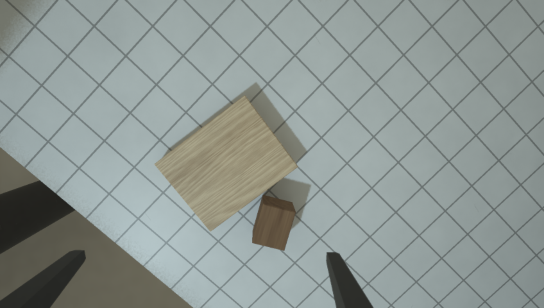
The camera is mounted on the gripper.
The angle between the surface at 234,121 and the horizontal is 0°.
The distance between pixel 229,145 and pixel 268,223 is 92 millimetres.
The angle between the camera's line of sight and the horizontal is 81°.
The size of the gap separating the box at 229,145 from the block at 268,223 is 6 millimetres.
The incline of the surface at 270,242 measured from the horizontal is 0°.
